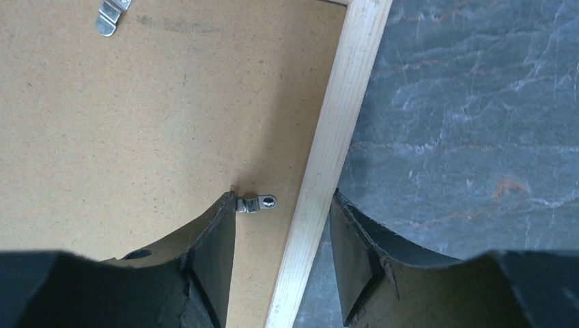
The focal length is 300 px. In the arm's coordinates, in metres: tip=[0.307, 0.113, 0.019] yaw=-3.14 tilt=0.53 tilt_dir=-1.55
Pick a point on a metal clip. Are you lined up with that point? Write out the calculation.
Metal clip: pixel (250, 205)
Where the gripper would land: (285, 186)
Gap right in the image: about -0.020 m
Gap up in the image: about -0.011 m
Image right, in the arm's axes = (cos(yaw), sin(yaw)) = (cos(-3.14), sin(-3.14)) = (-1.000, -0.002)
Image up, in the arm's axes = (-sin(yaw), cos(yaw)) = (0.002, -1.000)
Move = gap right * image right + gap up * image up = -0.020 * (-1.000, -0.002) + (-0.011) * (0.002, -1.000) = (0.020, 0.011) m
Target = tip + move = (0.307, 0.113) + (0.020, 0.011) = (0.327, 0.124) m
Length of the move = sqrt(0.020^2 + 0.011^2) = 0.023 m
Lined up (within 0.02 m)? 0.023 >= 0.02, so no
